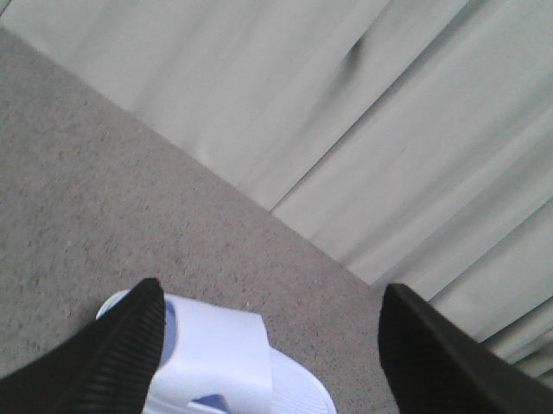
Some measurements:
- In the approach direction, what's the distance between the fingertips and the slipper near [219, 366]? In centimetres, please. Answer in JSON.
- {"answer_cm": 13.3}
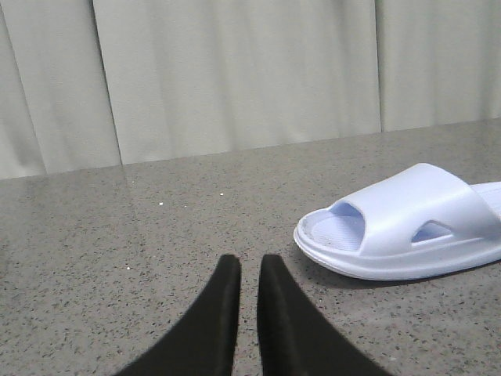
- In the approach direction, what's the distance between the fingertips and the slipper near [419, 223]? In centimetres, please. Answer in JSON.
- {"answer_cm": 13.9}
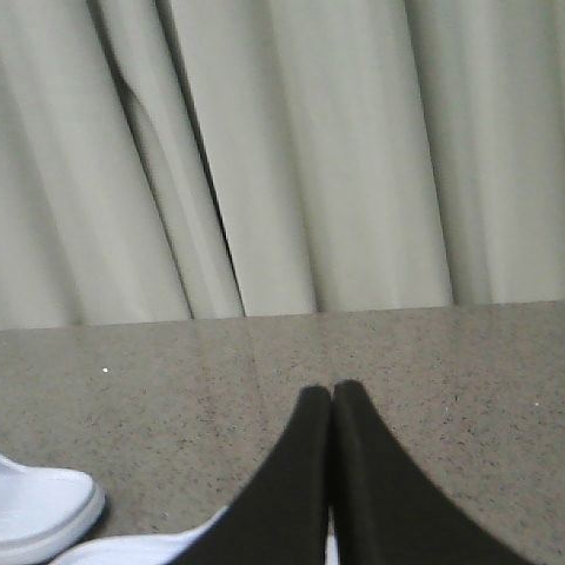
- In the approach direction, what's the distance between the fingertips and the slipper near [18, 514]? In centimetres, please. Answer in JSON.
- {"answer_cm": 25.1}
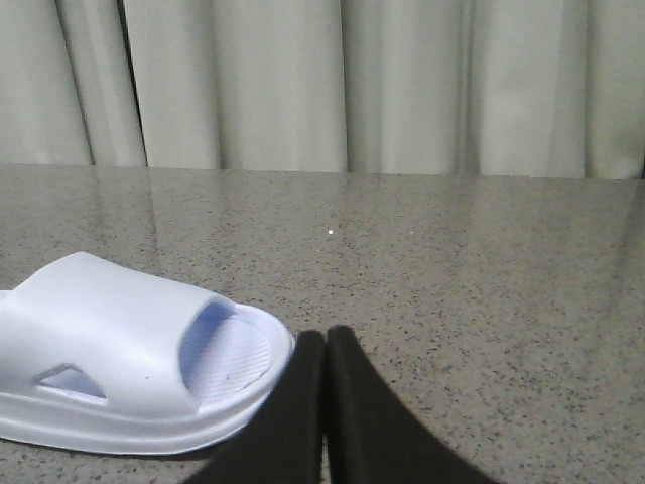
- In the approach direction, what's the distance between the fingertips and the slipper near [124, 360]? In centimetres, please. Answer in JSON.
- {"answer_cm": 8.1}
